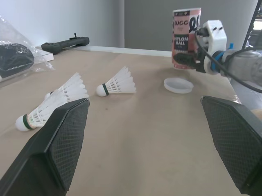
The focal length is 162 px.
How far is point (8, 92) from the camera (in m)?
0.360
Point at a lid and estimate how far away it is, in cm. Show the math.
Pixel: (178, 85)
Endpoints: (164, 84), (193, 87)
Size in the image = √((193 - 164)² + (87 - 84)²) = 29 px
True size ≈ 6.6 cm
Depth = focal length · true size / size in the image = 162 · 6.6 / 29 = 36.9 cm
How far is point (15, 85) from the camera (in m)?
0.396
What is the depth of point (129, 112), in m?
0.281
